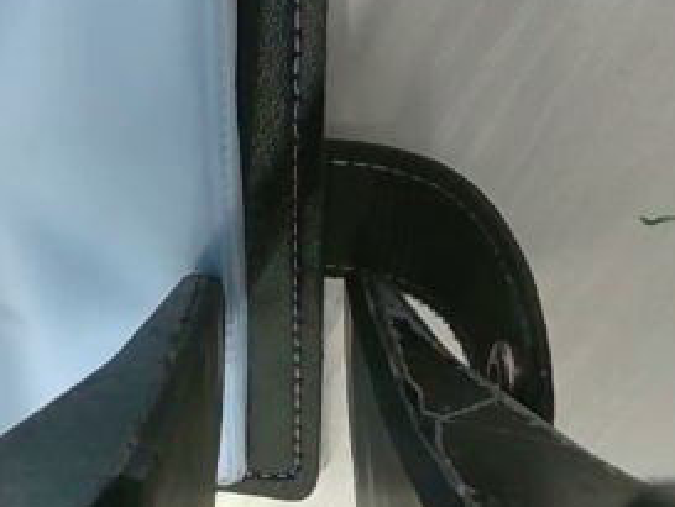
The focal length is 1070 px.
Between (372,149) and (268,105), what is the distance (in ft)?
0.050

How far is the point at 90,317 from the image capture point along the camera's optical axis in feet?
0.512

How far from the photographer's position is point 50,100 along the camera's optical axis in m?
0.138

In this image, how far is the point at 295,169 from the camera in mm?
142

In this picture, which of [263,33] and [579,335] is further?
[579,335]

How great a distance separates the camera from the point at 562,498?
2.94 inches

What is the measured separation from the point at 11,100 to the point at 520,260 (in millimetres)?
72

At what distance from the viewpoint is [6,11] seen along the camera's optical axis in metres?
0.132

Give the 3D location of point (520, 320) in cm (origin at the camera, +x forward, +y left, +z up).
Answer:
(15.2, -2.5, -0.9)

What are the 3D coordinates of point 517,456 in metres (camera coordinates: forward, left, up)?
(0.085, -0.014, -0.016)

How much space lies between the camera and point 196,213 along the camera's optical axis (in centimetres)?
14.5

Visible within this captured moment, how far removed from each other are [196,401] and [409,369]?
2.2cm

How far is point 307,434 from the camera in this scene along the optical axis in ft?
0.550

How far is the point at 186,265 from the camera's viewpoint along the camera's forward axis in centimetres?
15.0

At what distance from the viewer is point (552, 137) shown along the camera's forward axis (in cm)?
14.0

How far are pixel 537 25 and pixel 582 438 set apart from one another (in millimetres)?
68

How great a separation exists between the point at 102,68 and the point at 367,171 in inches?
1.46

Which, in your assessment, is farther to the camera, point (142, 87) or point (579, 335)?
point (579, 335)

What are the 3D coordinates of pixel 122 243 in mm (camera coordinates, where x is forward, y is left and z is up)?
(149, 30, 2)

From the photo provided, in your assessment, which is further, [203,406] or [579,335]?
[579,335]
